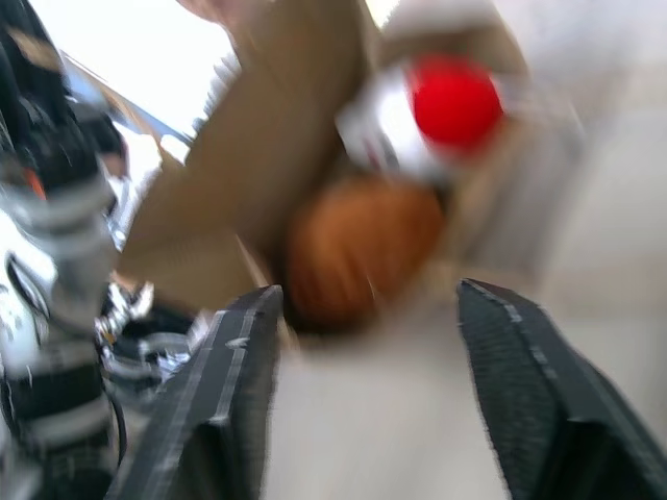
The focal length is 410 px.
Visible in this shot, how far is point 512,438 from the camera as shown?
7.2 cm

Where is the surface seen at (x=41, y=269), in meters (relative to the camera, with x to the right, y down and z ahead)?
(-0.197, 0.013, 0.279)

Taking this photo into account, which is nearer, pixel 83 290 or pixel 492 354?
pixel 492 354

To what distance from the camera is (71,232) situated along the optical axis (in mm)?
272

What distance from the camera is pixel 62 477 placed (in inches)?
11.98

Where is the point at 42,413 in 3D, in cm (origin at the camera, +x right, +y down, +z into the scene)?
(-21.3, 12.1, 30.1)

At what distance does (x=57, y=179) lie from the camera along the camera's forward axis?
25.0 centimetres

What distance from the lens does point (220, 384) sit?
0.203 feet

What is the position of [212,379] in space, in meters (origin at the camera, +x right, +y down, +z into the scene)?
(-0.018, 0.020, 0.063)

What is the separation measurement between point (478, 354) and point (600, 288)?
0.07 metres

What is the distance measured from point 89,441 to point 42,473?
0.04 meters

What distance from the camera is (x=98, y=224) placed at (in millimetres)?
281

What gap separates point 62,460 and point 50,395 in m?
0.05

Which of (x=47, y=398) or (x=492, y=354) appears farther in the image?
(x=47, y=398)

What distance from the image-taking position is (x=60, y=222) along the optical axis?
26.5cm

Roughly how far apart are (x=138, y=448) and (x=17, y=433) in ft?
1.09

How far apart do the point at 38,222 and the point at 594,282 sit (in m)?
0.30

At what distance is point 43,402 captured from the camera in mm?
301

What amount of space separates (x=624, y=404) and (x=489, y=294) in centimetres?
2.9

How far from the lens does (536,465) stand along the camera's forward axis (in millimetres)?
65
